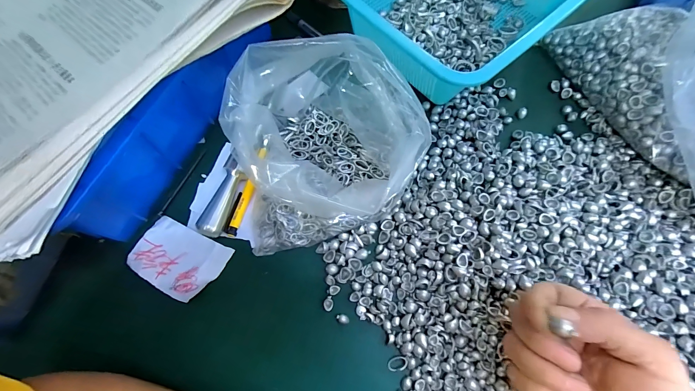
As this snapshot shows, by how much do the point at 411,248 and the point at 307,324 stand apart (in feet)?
0.35

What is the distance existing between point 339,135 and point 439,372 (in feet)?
0.70

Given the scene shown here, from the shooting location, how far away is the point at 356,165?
0.921 feet

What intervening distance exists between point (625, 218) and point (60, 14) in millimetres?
479

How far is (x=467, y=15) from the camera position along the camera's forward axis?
0.37 m

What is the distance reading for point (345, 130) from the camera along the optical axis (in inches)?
11.40

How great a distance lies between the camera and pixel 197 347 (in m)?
0.23

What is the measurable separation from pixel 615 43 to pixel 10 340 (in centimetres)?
59.2

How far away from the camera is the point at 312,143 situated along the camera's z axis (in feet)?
0.92

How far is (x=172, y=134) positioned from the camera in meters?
0.27

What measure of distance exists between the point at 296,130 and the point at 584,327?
0.824 ft

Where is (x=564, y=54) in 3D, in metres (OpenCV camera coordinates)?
(0.243, -0.158, 0.346)

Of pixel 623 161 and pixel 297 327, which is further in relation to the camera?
pixel 623 161

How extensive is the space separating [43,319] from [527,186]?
420mm

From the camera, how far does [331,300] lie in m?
0.26

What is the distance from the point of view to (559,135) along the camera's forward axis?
0.32 m

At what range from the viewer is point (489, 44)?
358 mm

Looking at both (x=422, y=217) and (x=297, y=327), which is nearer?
(x=297, y=327)

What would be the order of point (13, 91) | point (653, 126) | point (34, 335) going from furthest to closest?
point (653, 126)
point (34, 335)
point (13, 91)

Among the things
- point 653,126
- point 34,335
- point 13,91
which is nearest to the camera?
point 13,91

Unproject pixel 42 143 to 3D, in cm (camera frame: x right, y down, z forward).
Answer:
(-17.9, -3.0, 18.4)

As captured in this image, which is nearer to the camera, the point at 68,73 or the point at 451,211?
the point at 68,73

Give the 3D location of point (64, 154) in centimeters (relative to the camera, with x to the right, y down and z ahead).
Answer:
(-16.9, -2.4, 18.8)
